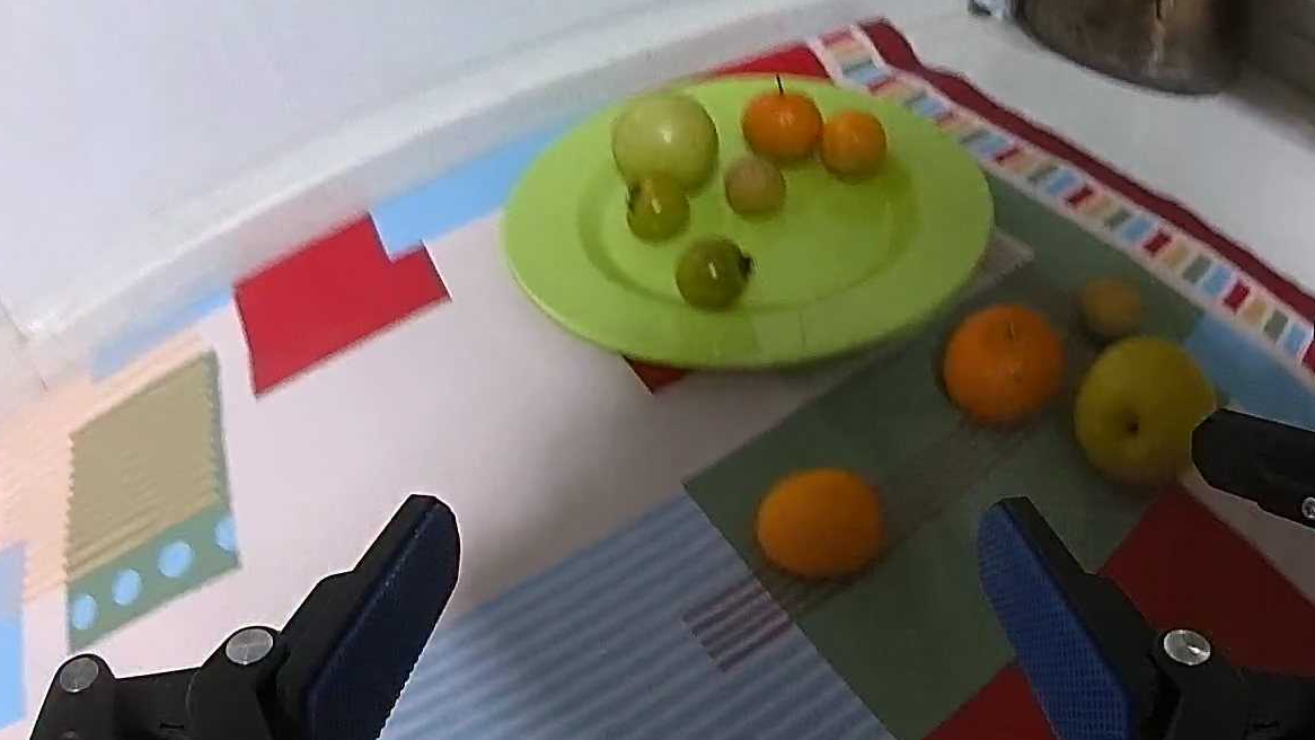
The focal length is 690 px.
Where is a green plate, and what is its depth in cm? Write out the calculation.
Position in the image: (853, 262)
Edges: (504, 222), (991, 222)
Span in pixels = 991 - 504 = 487 px
Real span ≈ 21.6 cm
Distance from the camera = focal length × real span / span in pixels = 690 × 21.6 / 487 = 30.6 cm
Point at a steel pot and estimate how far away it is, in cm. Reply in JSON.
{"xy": [1135, 7], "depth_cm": 38.1}
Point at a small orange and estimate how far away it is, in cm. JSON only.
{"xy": [1004, 353], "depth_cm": 21.1}
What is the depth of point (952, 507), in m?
0.206
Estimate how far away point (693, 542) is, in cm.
20.6
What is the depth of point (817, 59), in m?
0.420
